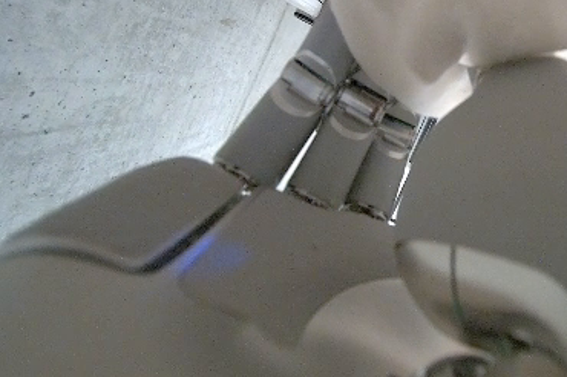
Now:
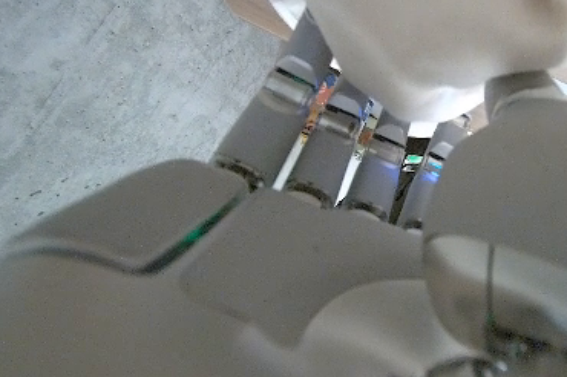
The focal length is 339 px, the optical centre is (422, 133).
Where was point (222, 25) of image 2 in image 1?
out of view
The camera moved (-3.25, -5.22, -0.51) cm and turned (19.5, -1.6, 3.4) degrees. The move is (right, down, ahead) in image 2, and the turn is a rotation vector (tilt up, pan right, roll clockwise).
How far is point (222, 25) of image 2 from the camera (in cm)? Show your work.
Same point in image 1: out of view, so can't triangulate
Depth ~ 58.3 cm
